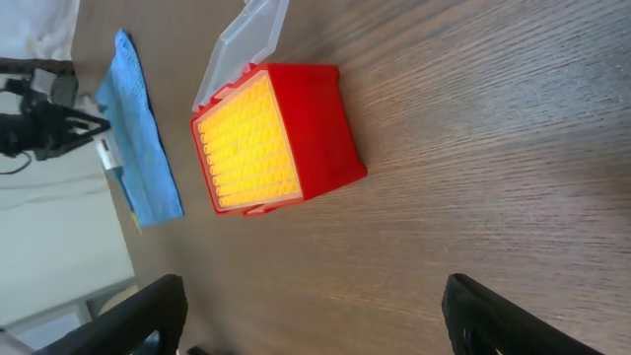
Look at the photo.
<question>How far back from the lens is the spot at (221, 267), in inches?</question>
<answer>17.5 in.</answer>
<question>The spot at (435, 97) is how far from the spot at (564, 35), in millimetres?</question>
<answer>60 mm.</answer>
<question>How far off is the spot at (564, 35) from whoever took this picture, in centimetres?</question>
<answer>13.4 cm.</answer>
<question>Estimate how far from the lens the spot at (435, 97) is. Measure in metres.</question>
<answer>0.179 m.</answer>
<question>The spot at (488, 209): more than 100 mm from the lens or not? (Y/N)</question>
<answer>Y.</answer>
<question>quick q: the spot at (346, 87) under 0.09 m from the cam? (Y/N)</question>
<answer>N.</answer>
